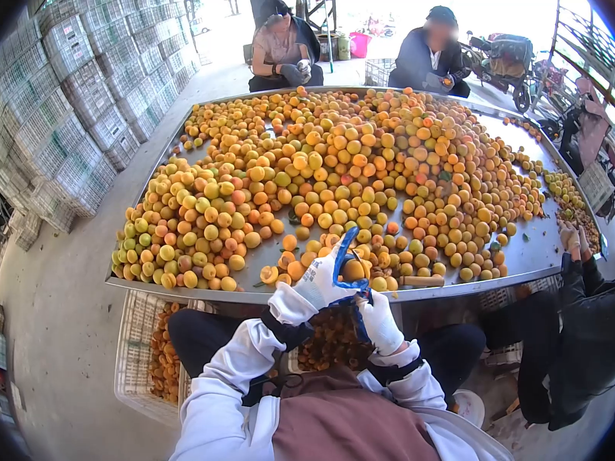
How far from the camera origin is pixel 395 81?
1.14 meters

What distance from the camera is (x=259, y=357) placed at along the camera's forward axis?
1.165ft

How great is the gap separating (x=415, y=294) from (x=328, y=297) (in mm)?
247

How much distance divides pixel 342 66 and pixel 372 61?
528 mm

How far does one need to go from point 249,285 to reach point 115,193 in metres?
1.60

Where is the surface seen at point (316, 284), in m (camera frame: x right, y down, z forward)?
(0.014, 0.087, 0.377)

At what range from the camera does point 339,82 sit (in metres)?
1.94

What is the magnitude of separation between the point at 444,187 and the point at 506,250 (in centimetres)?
31.5

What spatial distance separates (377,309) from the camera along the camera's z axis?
0.38 m

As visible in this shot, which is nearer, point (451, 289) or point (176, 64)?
point (451, 289)

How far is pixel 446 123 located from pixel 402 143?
0.574ft

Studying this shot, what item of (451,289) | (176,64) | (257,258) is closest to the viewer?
(451,289)

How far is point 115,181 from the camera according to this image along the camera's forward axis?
1445 millimetres

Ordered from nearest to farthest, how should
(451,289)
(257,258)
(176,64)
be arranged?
1. (451,289)
2. (257,258)
3. (176,64)

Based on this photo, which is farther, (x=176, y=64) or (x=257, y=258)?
(x=176, y=64)

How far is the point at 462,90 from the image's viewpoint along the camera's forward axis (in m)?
0.95

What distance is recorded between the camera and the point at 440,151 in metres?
0.64

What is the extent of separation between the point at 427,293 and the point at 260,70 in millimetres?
1323

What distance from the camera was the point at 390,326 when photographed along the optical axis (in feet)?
1.23

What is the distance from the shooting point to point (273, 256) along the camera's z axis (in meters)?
0.63

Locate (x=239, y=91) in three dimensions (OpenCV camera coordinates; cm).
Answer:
(-68.0, -140.1, 200.6)

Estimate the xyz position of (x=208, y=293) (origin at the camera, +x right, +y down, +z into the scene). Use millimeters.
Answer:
(-243, 155, 531)
